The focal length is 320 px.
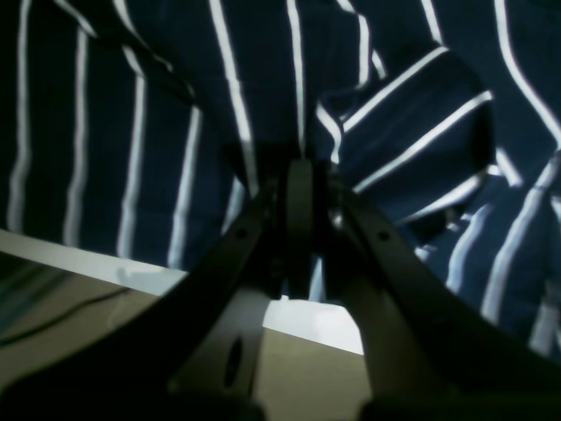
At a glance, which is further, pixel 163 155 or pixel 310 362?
pixel 310 362

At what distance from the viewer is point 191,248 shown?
16.5 cm

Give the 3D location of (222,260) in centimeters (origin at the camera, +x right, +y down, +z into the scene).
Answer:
(-1.3, 1.1, 7.5)

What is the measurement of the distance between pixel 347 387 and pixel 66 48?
249 mm

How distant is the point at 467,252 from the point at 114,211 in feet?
0.592

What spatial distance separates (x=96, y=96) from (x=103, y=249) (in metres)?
0.074

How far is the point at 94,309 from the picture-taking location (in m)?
0.185

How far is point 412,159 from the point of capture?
0.145 metres

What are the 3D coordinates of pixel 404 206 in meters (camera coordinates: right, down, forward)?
(0.061, -0.002, 0.151)

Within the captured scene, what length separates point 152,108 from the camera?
15.0 cm

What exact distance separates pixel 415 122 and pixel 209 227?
10.9cm

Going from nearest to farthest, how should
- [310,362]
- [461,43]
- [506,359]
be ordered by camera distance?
1. [506,359]
2. [461,43]
3. [310,362]

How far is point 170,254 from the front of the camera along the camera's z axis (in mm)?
168

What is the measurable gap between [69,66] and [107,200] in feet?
0.200

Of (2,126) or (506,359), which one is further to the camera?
(2,126)

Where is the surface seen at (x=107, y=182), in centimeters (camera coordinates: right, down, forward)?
(-8.3, -1.3, 16.2)

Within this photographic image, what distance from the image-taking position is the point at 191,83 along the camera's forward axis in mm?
144

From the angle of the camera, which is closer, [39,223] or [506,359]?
[506,359]

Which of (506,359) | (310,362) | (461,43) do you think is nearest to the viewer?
(506,359)

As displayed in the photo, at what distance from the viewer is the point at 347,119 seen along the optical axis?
0.464ft

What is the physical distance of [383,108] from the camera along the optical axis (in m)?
0.139

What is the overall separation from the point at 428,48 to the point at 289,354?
0.193m

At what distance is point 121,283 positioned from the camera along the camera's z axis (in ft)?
0.591
